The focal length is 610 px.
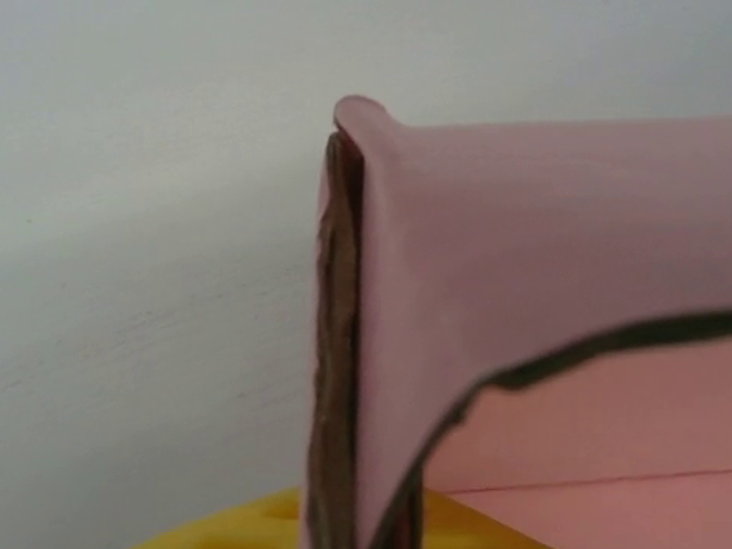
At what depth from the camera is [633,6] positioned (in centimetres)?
24.3

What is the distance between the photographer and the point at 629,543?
127mm

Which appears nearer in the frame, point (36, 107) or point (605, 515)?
point (605, 515)

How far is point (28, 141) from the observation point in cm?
20.1

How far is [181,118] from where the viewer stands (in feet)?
0.680

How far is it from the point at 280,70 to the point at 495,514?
16.7cm

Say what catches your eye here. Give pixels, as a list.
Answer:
- paper box (602, 254)

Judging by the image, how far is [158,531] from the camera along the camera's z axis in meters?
0.129

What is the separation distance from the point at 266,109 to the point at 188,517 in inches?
5.34

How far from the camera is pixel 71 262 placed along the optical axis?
0.172 m

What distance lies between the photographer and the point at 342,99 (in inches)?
8.21

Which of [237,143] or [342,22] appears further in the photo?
[342,22]

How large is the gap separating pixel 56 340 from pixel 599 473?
138mm

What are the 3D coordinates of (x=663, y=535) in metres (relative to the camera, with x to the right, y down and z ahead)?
(0.063, 0.055, 0.128)

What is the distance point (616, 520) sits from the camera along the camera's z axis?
130 millimetres

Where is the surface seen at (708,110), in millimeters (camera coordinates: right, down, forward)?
(115, -55, 207)

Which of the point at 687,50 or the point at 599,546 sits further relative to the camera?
the point at 687,50
